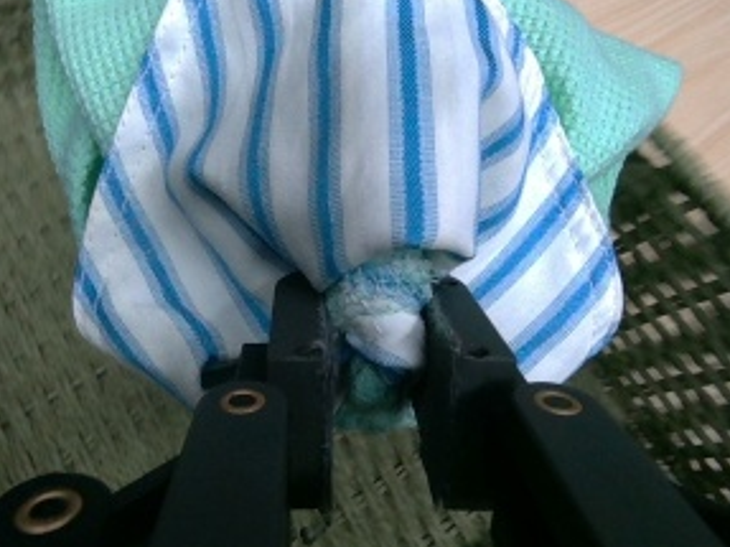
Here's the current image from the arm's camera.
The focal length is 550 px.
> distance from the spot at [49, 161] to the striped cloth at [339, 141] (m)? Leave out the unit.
0.233
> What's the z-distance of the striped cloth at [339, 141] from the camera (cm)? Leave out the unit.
8.7
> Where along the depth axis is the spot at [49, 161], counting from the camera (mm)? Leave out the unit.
260
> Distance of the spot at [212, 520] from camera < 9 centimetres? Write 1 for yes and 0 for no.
1
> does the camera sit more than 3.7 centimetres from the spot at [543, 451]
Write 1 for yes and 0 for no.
1
